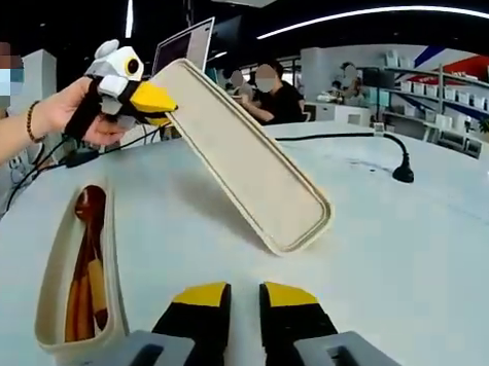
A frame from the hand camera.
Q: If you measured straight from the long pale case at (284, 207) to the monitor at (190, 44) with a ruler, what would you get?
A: 627 millimetres.
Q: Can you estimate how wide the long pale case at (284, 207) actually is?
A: 54 millimetres.
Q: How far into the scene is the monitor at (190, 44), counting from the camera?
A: 551 millimetres.
